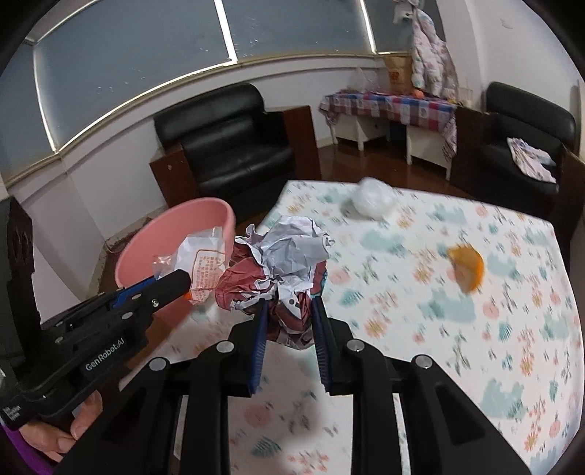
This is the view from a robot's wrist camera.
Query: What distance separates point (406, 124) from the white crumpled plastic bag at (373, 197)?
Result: The distance separating point (406, 124) and the white crumpled plastic bag at (373, 197) is roughly 146.1cm.
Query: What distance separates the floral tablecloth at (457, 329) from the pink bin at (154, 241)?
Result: The distance separating the floral tablecloth at (457, 329) and the pink bin at (154, 241) is roughly 49.6cm.
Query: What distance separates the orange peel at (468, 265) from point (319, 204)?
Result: The distance separating the orange peel at (468, 265) and point (319, 204) is roughly 24.3cm.
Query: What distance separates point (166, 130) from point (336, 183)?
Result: The distance separating point (166, 130) and point (336, 183) is roughly 141.2cm.
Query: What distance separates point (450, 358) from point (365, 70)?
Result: The distance separating point (450, 358) and point (365, 70) is roughly 271.5cm.
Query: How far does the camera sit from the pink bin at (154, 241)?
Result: The distance from the camera to the pink bin at (154, 241) is 38.8cm.
